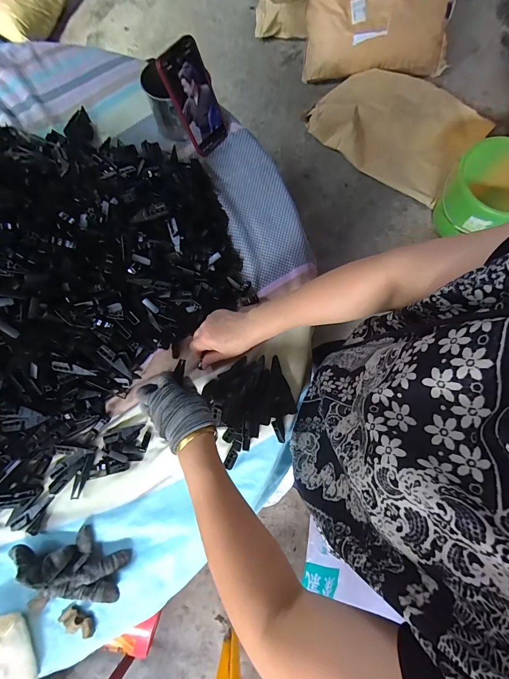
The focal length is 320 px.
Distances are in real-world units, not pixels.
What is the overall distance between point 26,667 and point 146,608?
164 millimetres

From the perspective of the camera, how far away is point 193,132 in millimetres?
594

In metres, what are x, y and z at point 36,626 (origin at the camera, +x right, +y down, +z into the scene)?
(-0.316, 0.417, 0.467)

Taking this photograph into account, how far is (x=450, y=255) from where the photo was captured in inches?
12.01

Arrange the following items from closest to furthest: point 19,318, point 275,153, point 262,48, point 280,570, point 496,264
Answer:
point 496,264 < point 280,570 < point 19,318 < point 275,153 < point 262,48

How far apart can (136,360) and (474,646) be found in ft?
1.617

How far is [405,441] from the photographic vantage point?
9.57 inches

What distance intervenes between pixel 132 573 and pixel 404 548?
0.440 m

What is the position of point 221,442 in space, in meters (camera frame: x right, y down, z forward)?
(-0.053, 0.164, 0.510)

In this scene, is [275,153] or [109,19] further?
[109,19]

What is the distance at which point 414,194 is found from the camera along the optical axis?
1.519 meters

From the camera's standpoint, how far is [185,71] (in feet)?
1.729

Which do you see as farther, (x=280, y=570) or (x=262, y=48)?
(x=262, y=48)

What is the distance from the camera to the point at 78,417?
50.3 cm

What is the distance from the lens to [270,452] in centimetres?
51.4

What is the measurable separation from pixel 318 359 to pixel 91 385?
502 millimetres

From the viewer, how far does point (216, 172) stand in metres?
0.626

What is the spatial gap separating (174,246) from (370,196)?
1243 millimetres

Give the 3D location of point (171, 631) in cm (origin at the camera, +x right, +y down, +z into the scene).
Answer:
(-31.0, 109.1, 119.9)

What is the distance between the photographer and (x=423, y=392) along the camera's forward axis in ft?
0.825

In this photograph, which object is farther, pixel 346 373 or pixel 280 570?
pixel 346 373

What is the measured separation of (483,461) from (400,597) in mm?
102

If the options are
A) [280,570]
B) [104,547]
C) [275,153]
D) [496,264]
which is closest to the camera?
[496,264]
